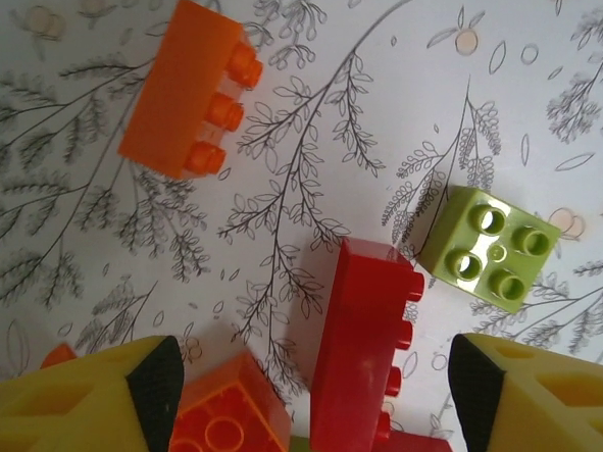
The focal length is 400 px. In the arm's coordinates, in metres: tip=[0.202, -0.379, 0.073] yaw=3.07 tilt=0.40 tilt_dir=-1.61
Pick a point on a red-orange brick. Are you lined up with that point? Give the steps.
Red-orange brick: pixel (228, 421)
Where the gripper would land: (316, 291)
Offset right in the picture ~ -0.030 m
Offset up in the picture ~ -0.039 m
Picture right, in the arm's axes = (cos(yaw), sin(yaw)) = (cos(3.07), sin(3.07)) = (-0.997, 0.072)
Picture up, in the arm's axes = (-sin(yaw), cos(yaw)) = (-0.072, -0.997)
Move = offset right * picture right + offset up * picture up = -0.030 * (-0.997, 0.072) + (-0.039) * (-0.072, -0.997) = (0.033, 0.037) m
Goal = tip + move = (0.202, -0.379) + (0.033, 0.037) = (0.235, -0.342) m
Distance to move = sqrt(0.033**2 + 0.037**2) = 0.050 m
Lined up (within 0.02 m)? 0.050 >= 0.02, so no
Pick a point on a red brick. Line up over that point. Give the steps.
Red brick: pixel (370, 330)
Where the gripper would land: (316, 291)
Offset right in the picture ~ 0.016 m
Offset up in the picture ~ -0.004 m
Picture right, in the arm's axes = (cos(yaw), sin(yaw)) = (cos(3.07), sin(3.07)) = (-0.997, 0.072)
Picture up, in the arm's axes = (-sin(yaw), cos(yaw)) = (-0.072, -0.997)
Move = offset right * picture right + offset up * picture up = 0.016 * (-0.997, 0.072) + (-0.004) * (-0.072, -0.997) = (-0.016, 0.005) m
Goal = tip + move = (0.202, -0.379) + (-0.016, 0.005) = (0.186, -0.374) m
Distance to move = sqrt((-0.016)**2 + 0.005**2) = 0.017 m
Lined up already (within 0.02 m)? 0.017 < 0.02, so yes
